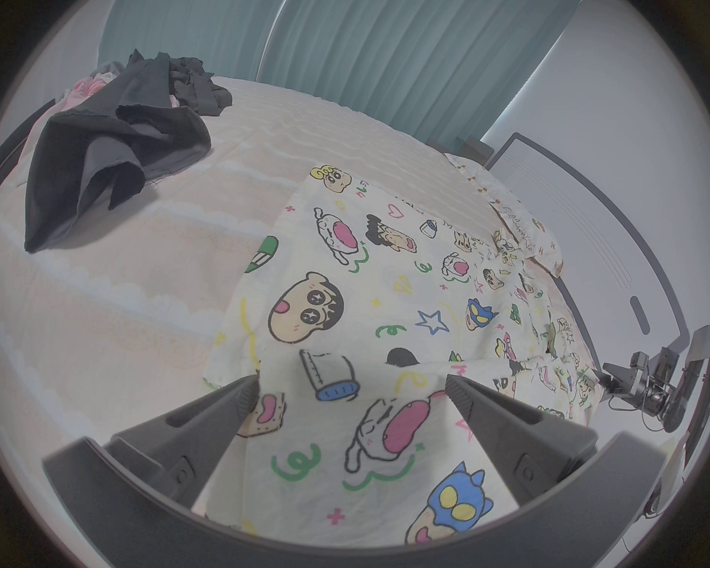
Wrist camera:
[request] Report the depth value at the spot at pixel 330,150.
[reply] 11.2 in.
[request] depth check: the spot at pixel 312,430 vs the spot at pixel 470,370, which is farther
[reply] The spot at pixel 470,370.
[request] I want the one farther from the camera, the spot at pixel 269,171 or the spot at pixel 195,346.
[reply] The spot at pixel 269,171.
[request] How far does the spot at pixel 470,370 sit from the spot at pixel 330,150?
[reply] 13.8 in.
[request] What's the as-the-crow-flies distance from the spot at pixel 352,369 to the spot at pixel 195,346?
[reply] 3.2 in.
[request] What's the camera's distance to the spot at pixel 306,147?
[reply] 10.1 in.
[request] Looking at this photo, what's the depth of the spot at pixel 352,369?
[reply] 3.8 in.
